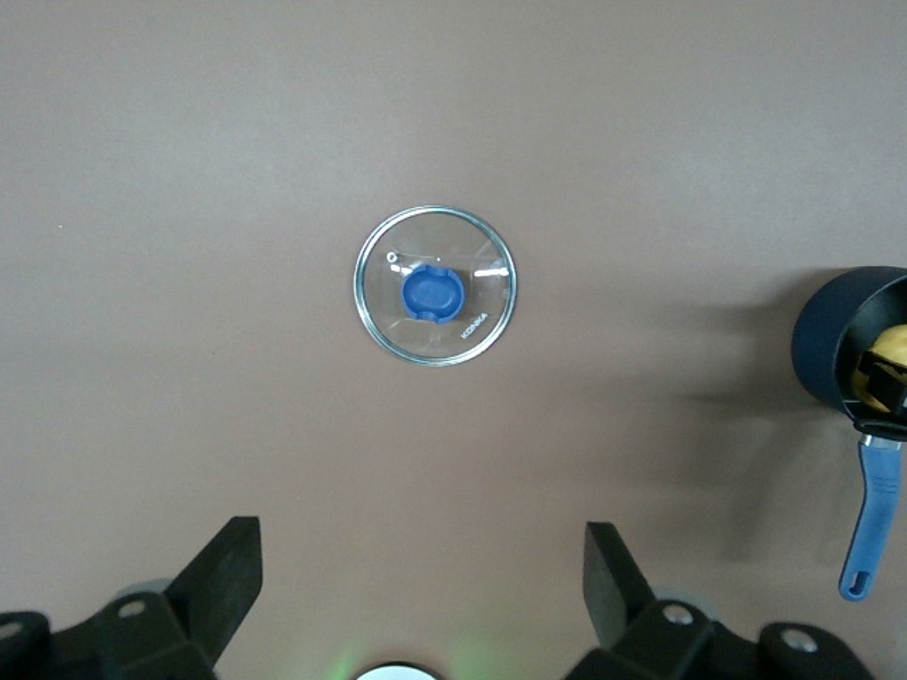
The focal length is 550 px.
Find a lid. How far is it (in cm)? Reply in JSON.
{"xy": [435, 275], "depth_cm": 53.1}
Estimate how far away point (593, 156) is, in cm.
55.8
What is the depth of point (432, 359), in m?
0.605
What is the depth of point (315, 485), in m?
0.641
